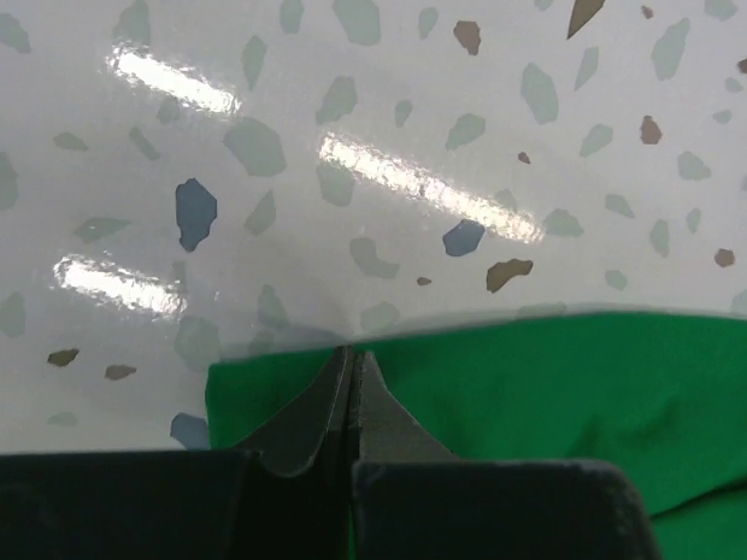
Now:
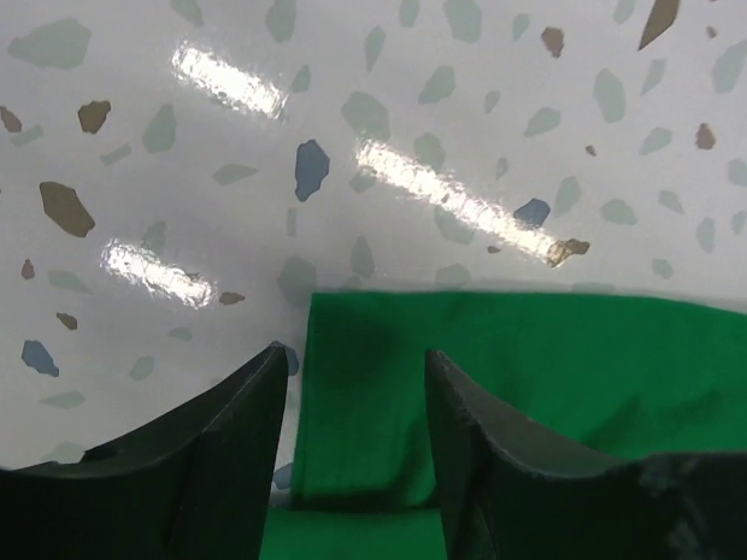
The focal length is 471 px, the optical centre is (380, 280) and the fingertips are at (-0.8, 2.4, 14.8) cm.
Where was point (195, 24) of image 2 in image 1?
[21, 50]
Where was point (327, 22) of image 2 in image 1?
[190, 34]
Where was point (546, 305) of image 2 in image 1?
[490, 337]
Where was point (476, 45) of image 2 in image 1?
[377, 48]
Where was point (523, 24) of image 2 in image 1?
[430, 20]
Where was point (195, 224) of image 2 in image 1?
[61, 292]
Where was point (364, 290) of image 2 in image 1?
[274, 349]
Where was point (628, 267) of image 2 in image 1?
[578, 283]
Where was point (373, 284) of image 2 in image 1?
[287, 337]
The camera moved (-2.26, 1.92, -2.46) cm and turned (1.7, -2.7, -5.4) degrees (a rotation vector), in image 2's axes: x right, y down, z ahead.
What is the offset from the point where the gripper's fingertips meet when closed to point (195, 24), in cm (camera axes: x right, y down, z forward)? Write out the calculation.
Same point in image 1: (21, 50)
Lens distortion: small
Corrected for the turn = (21, 50) rotated by (-1.7, 2.7, 5.4) degrees = (81, 44)
Parallax in x = 81 - 195 = -114 px
Pixels from centre = 81 - 380 = -299 px
Depth = (focal length × move right - pixels from centre × move ahead) / parallax = (471 × (-2.26) - (-299) × (-2.46)) / (-114) = (-1064.46 - 735.54) / (-114) = -1800 / (-114) = 15.8 cm
Right of the camera = (x - centre x) × depth / focal length = (195 - 380) × 15.8 / 471 = -6.2 cm
Down from the camera = (y - centre y) × depth / focal length = (24 - 280) × 15.8 / 471 = -8.6 cm
From the fingertips = (right, down, depth) - fingertips = (-6.2, -8.6, 15.8) - (-0.8, 2.4, 14.8) = (-5.4, -11.0, 1.0) cm
If I closed now, would that point be between the fingertips? no
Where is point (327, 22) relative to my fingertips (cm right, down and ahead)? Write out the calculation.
Same point in image 1: (190, 34)
Lens distortion: small
Corrected for the turn = (190, 34) rotated by (-1.7, 2.7, 5.4) degrees = (240, 40)
Parallax in x = 240 - 327 = -87 px
Pixels from centre = 240 - 380 = -140 px
Depth = (focal length × move right - pixels from centre × move ahead) / parallax = (471 × (-2.26) - (-140) × (-2.46)) / (-87) = (-1064.46 - 344.4) / (-87) = -1408.86 / (-87) = 16.2 cm
Right of the camera = (x - centre x) × depth / focal length = (327 - 380) × 16.2 / 471 = -1.8 cm
Down from the camera = (y - centre y) × depth / focal length = (22 - 280) × 16.2 / 471 = -8.9 cm
From the fingertips = (right, down, depth) - fingertips = (-1.8, -8.9, 16.2) - (-0.8, 2.4, 14.8) = (-1.0, -11.3, 1.4) cm
If I closed now, would that point be between the fingertips? no
